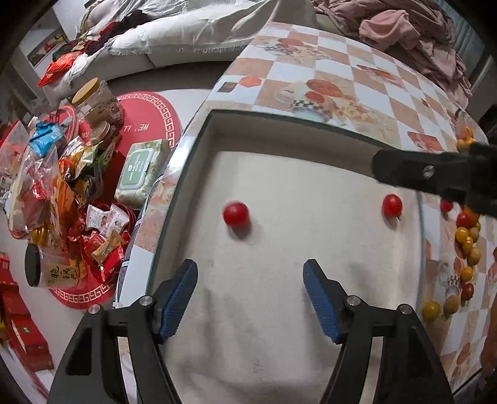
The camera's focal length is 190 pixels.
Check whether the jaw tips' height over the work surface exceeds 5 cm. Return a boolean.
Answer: false
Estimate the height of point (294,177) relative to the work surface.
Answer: 0.0 cm
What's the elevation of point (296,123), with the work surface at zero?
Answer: 3.0 cm
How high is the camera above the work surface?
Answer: 15.7 cm
